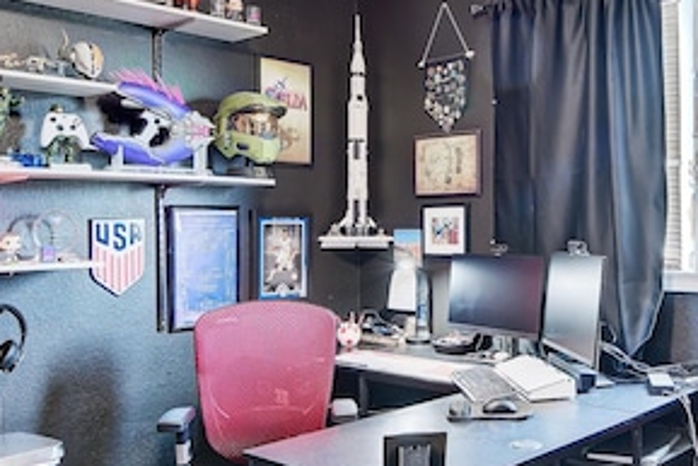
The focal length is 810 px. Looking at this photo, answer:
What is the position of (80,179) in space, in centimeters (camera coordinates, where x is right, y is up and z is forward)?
(-97, 19, 327)

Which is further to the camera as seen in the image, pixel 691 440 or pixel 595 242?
pixel 595 242

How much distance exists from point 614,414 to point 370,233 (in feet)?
6.04

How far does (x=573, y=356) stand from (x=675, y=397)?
1.30ft

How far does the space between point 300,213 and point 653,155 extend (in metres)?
1.72

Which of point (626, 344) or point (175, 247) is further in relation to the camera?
point (175, 247)

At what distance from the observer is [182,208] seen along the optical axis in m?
3.56

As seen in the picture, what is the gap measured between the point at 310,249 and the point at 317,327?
93cm

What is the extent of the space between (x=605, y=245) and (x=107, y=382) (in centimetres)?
200

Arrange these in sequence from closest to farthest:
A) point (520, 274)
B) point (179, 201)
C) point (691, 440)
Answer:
point (691, 440) → point (520, 274) → point (179, 201)

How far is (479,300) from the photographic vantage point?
320cm

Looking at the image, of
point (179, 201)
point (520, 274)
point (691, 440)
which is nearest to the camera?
point (691, 440)

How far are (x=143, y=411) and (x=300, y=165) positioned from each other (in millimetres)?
1306

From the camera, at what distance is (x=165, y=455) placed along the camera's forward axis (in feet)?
11.4

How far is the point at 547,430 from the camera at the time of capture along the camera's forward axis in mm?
2170

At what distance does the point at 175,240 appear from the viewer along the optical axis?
3.54 meters

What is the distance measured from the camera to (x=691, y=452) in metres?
2.56

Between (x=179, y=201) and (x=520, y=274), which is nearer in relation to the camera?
(x=520, y=274)

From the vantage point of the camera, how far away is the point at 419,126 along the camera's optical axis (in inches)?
154

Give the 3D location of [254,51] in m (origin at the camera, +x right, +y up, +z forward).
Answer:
(-0.40, 0.81, 3.81)

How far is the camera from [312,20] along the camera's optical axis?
4047mm

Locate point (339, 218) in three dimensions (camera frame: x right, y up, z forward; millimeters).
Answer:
(-31, 68, 4106)

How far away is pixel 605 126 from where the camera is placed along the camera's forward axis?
10.0 feet
